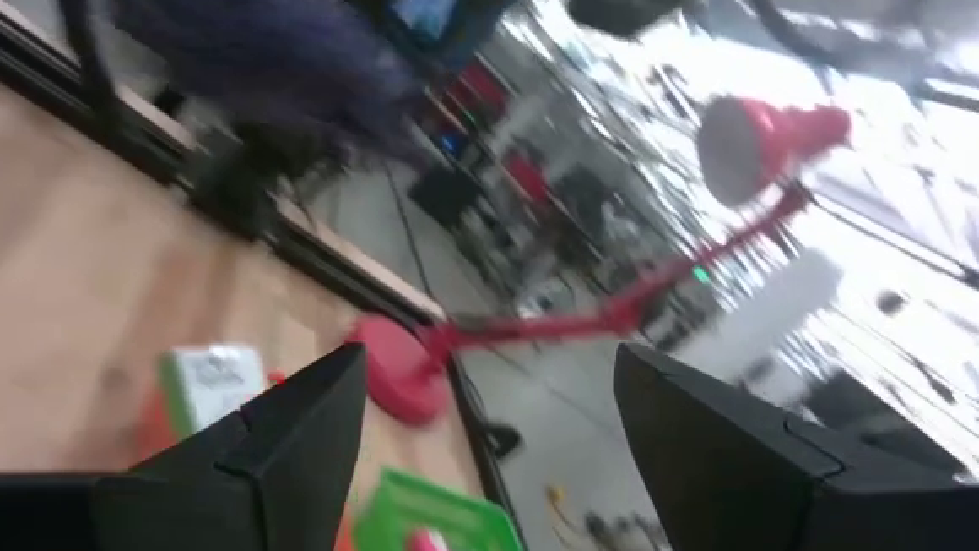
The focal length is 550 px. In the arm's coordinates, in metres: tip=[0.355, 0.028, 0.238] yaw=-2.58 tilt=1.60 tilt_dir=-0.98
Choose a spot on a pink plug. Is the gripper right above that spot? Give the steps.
Pink plug: pixel (426, 536)
Spot straight below the gripper: below the image
Error right in the image ~ 0.180 m
Error up in the image ~ 0.239 m
Image right, in the arm's axes = (cos(yaw), sin(yaw)) = (cos(-2.58), sin(-2.58)) = (-0.846, -0.533)
Image up, in the arm's axes = (-sin(yaw), cos(yaw)) = (0.533, -0.846)
Move = error right * image right + error up * image up = 0.180 * (-0.846, -0.533) + 0.239 * (0.533, -0.846) = (-0.025, -0.298) m
New position = tip + move = (0.355, 0.028) + (-0.025, -0.298) = (0.330, -0.270) m
Distance to move = sqrt((-0.025)**2 + (-0.298)**2) = 0.299 m
Lined up (within 0.02 m)? 0.299 >= 0.02, so no
